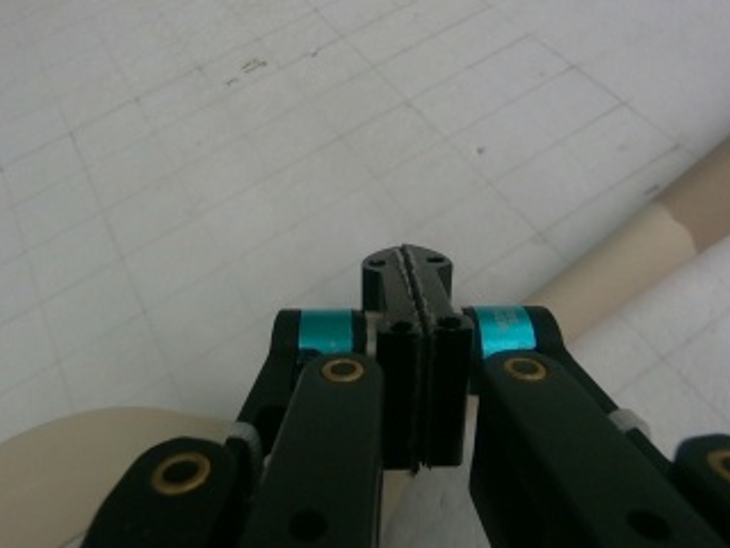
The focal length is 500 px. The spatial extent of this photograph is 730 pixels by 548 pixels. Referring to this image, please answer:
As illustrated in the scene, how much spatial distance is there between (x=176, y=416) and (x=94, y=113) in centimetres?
11.6

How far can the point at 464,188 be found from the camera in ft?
0.434

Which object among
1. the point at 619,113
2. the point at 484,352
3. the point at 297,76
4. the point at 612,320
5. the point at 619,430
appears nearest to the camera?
the point at 619,430

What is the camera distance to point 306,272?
0.410 feet

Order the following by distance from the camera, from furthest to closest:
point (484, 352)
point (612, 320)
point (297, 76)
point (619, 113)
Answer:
point (297, 76) > point (619, 113) > point (612, 320) > point (484, 352)

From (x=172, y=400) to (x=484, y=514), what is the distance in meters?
0.072

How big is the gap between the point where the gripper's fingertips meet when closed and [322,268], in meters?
0.022

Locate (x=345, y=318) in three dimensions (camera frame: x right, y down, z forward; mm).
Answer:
(-3, 8, 85)

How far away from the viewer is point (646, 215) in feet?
0.396

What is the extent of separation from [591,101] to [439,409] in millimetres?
109

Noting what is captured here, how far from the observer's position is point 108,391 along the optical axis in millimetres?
116

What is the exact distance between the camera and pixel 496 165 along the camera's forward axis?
0.443 ft

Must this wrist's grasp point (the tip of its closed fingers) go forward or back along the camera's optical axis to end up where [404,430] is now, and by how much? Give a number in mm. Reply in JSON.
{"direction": "back", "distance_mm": 35}

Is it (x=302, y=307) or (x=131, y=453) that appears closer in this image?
(x=131, y=453)

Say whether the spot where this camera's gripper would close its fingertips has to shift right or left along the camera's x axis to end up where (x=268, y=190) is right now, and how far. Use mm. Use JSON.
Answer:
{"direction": "left", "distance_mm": 33}

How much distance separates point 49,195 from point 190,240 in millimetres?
53

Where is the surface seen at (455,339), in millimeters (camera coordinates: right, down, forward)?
(13, 10, 75)

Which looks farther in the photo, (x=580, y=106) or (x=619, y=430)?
(x=580, y=106)

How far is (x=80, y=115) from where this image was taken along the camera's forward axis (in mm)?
163

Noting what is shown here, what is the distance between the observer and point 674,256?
0.116 metres

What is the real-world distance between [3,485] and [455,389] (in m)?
0.084

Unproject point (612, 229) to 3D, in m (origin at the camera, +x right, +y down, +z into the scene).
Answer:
(0.060, -0.011, 0.122)

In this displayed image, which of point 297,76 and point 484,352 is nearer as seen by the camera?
point 484,352

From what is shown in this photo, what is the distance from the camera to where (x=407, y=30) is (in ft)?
0.543

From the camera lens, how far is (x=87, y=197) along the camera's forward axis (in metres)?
0.145

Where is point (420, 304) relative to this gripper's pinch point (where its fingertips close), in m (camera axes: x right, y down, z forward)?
(0.004, -0.001, -0.031)
